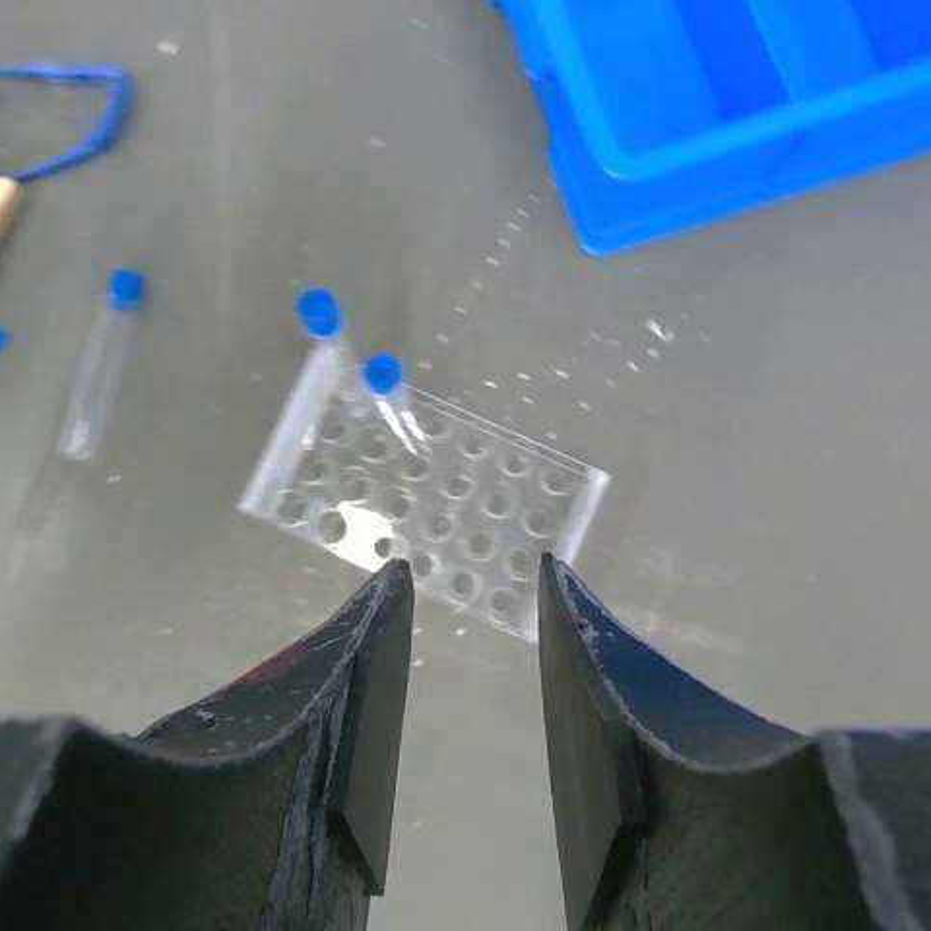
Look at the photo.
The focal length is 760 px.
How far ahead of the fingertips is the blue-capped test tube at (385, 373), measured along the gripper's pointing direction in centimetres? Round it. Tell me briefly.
Approx. 11 centimeters.
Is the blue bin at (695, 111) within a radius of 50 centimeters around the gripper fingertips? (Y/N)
Y.
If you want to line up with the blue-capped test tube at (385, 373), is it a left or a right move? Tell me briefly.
left
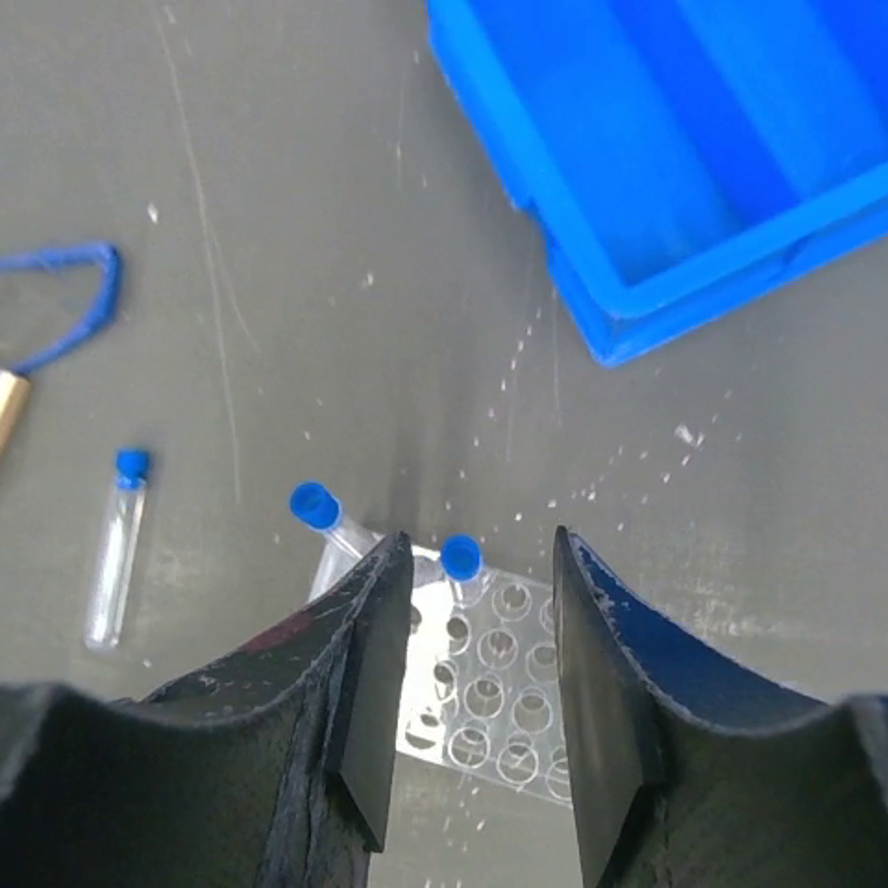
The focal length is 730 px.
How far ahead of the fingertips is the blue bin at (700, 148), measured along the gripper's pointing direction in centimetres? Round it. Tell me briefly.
Approx. 23 centimeters.
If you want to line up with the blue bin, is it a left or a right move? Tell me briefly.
right
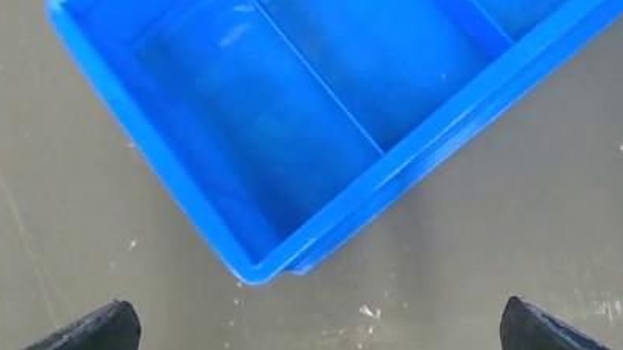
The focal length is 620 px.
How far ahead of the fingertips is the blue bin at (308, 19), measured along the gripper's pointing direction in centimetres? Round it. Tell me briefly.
Approx. 27 centimeters.
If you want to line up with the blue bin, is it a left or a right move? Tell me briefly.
left
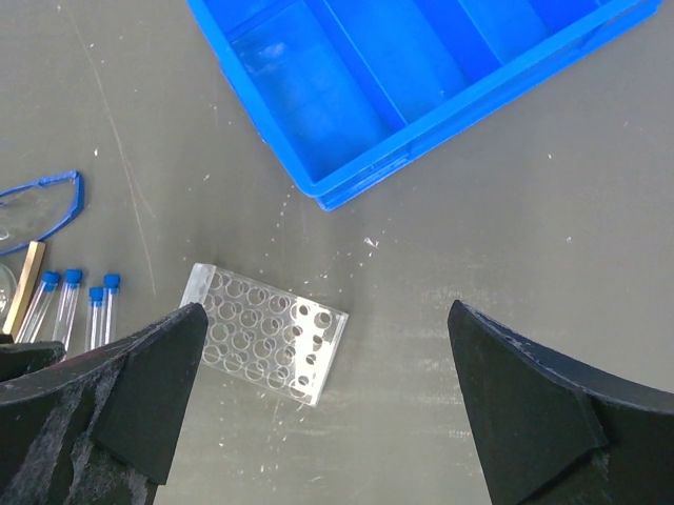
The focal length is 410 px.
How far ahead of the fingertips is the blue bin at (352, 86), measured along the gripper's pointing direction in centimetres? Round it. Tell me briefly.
Approx. 27 centimeters.
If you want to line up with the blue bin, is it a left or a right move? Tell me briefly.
right
